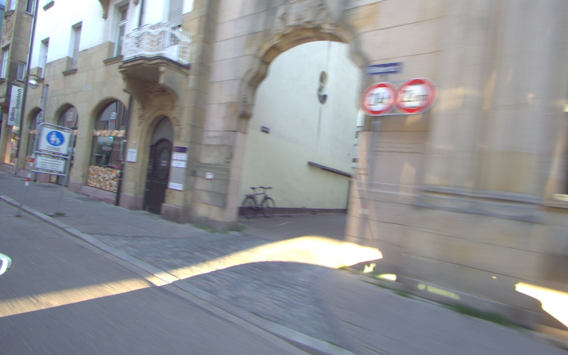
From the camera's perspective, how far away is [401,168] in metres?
5.22

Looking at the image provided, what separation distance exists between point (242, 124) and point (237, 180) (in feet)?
4.65

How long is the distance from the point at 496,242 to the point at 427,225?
0.85 meters

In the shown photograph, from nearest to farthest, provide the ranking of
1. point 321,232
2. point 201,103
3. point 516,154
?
point 516,154, point 201,103, point 321,232

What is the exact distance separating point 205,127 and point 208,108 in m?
0.53

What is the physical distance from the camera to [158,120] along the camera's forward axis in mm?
9322

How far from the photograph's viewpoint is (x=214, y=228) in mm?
7588

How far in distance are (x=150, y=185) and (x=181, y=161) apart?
6.98 ft

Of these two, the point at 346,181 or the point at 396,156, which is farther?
the point at 346,181

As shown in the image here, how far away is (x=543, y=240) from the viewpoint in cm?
364

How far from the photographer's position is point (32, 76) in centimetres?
1622

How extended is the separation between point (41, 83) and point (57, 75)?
1966 mm

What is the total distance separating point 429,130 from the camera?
500 cm

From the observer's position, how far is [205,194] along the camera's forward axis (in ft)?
26.0

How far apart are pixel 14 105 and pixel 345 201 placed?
777 inches

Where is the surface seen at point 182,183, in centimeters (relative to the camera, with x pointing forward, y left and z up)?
(799, 280, 4)

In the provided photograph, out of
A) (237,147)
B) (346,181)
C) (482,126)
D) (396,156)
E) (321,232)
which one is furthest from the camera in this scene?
(346,181)

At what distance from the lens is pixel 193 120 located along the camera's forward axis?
26.3 feet

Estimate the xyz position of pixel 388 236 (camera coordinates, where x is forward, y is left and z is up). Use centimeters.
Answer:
(517, -183, -87)

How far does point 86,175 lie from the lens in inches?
465

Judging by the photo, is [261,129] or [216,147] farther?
[261,129]

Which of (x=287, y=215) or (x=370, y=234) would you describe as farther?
(x=287, y=215)

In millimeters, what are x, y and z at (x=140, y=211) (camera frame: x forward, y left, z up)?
(9545, 4722, -836)
